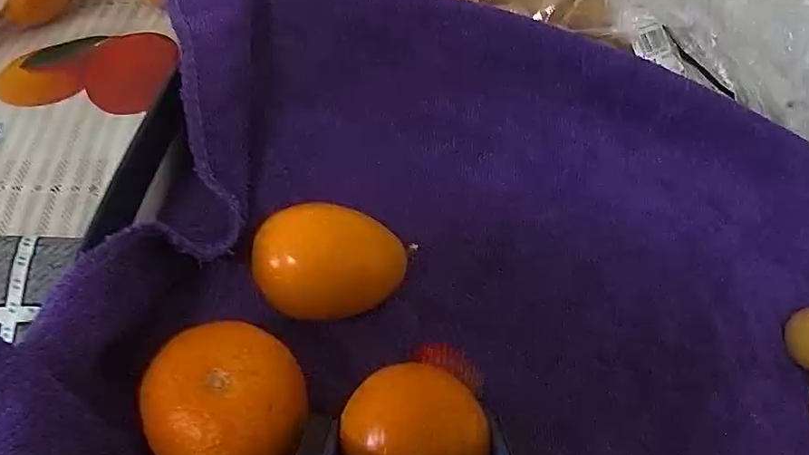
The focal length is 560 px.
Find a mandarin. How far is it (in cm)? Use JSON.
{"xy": [222, 403], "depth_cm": 11.1}
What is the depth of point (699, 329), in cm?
18.8
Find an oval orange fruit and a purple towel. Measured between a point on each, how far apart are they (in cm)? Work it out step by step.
Oval orange fruit: at (327, 258), depth ≈ 13.7 cm
Purple towel: at (560, 168), depth ≈ 21.2 cm
Offset in the image plane ≈ 8.9 cm
Depth offset = 21.2 - 13.7 = 7.5 cm
Distance = √(offset in the image plane² + depth offset²) = √(8.9² + 7.5²) = 11.6 cm
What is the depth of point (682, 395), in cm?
17.2
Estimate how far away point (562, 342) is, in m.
0.17
